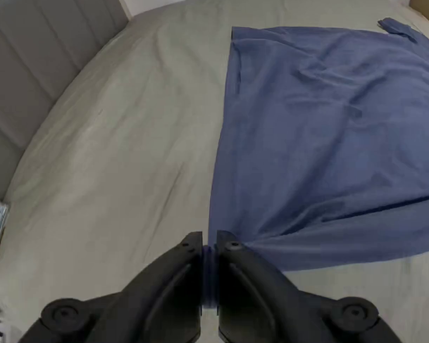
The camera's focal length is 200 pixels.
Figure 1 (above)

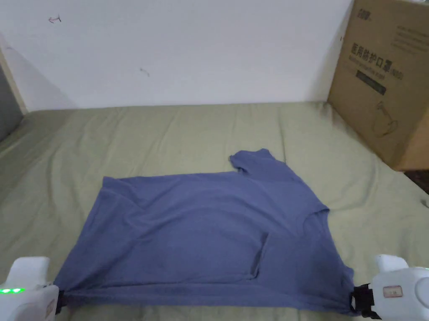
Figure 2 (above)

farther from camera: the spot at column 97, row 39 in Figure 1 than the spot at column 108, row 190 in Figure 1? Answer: Yes.
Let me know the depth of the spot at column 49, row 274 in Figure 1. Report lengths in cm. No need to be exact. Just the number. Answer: 18
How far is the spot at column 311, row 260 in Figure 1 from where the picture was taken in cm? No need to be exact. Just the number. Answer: 13
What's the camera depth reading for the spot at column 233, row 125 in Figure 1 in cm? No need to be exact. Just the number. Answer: 22
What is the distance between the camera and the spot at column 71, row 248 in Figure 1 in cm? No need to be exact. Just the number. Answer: 19
